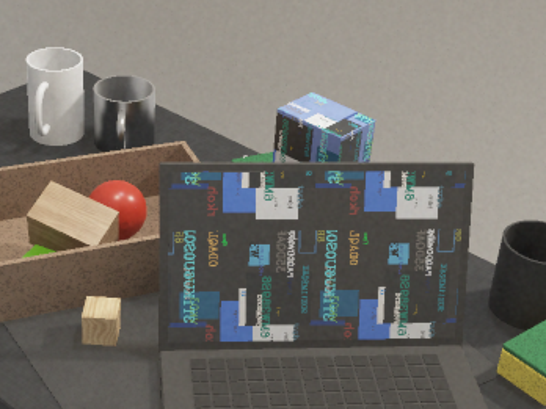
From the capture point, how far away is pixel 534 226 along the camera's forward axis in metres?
1.286

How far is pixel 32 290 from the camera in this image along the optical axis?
1190 millimetres

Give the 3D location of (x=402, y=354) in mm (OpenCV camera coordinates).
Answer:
(137, 160, 1184)

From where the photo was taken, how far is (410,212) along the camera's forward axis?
1164 mm

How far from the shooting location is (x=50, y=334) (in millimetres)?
1184

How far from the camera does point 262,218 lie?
1143 millimetres

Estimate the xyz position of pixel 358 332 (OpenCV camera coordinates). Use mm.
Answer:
(91, 137, 1185)

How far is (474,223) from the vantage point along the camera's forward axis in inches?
102.64

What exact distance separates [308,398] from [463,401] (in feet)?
0.519

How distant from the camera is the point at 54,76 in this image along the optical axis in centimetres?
147.4

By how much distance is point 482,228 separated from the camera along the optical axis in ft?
8.505

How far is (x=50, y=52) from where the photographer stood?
5.031ft

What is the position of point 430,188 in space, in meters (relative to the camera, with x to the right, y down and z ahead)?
(0.164, -0.016, 1.162)
